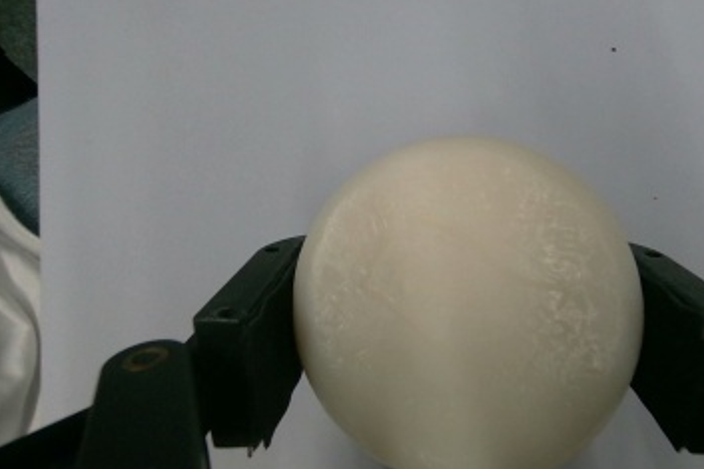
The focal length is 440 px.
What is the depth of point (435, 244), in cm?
6.4
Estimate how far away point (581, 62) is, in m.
0.128
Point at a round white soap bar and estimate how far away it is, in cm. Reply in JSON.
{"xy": [469, 294], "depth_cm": 6.2}
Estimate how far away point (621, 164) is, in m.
0.122
